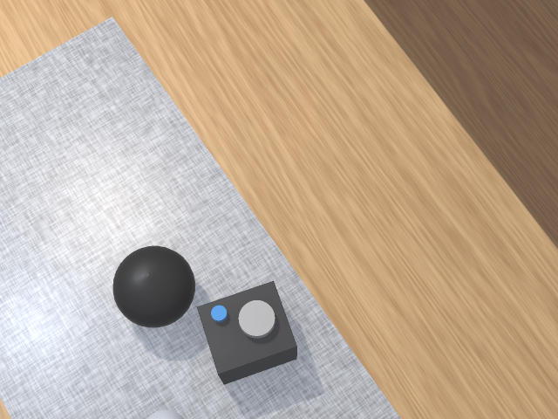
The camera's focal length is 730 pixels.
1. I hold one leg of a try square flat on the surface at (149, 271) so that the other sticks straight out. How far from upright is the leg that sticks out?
7°
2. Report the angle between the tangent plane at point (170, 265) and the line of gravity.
54°
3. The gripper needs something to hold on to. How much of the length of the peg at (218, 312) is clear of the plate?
0.7 centimeters
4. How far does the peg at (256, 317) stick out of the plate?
0.9 centimeters
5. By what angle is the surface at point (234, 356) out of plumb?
90°
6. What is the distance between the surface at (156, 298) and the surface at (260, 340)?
9.3 centimeters
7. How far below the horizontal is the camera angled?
68°
